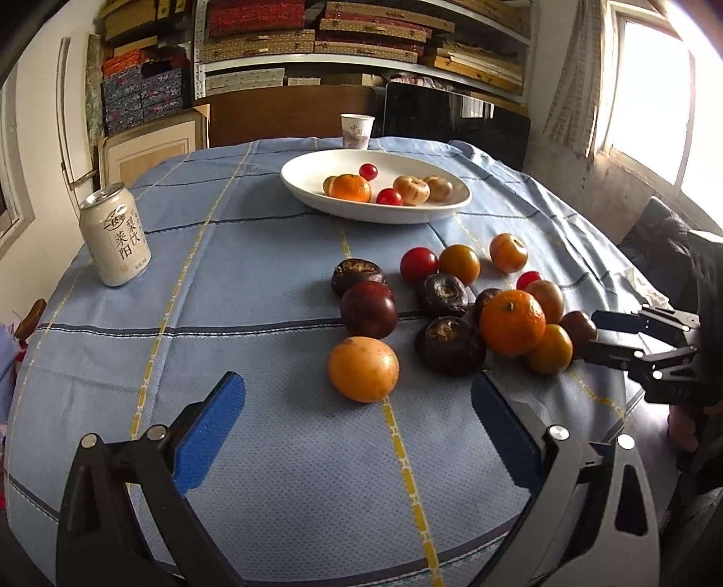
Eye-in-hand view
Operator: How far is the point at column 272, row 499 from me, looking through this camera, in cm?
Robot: 10.5 cm
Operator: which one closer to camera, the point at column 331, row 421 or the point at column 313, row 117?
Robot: the point at column 331, row 421
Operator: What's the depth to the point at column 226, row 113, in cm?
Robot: 100.9 cm
